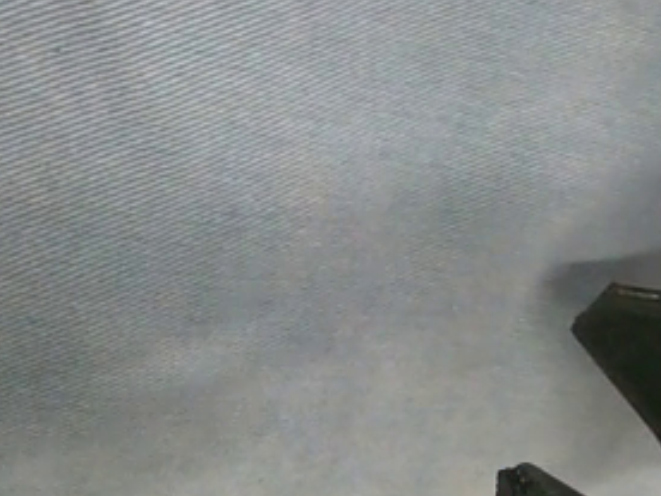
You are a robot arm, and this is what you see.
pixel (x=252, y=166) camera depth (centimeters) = 17.0
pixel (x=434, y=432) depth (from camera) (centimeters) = 21.7
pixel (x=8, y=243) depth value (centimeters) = 15.2
